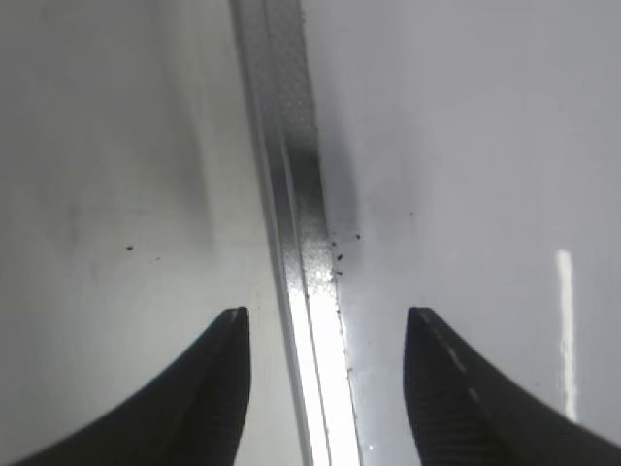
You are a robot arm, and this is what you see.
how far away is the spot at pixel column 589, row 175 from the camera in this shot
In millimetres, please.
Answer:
about 171mm
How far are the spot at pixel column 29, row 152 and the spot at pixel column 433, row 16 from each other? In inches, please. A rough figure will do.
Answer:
about 5in
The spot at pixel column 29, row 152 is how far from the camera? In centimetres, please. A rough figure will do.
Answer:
about 14cm
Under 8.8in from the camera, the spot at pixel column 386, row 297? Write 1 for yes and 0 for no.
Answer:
1
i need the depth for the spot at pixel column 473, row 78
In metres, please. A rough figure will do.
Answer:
about 0.16m
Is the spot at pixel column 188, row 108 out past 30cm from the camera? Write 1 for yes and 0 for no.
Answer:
0
